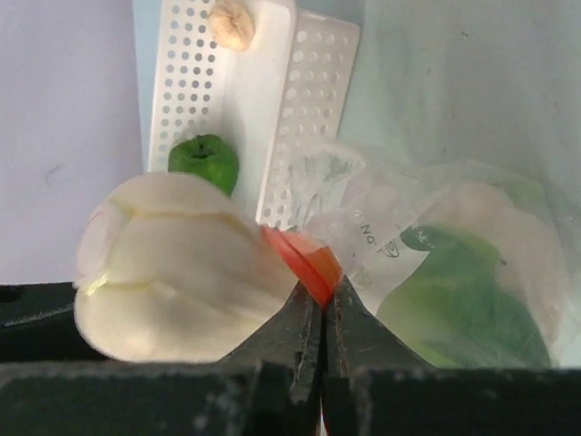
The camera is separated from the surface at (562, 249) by 0.307 metres.
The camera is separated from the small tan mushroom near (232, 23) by 0.498 metres.
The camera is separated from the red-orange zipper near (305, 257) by 0.132 metres.
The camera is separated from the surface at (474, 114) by 0.346 metres.
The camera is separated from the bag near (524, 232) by 0.306 metres.
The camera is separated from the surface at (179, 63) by 0.535 metres.
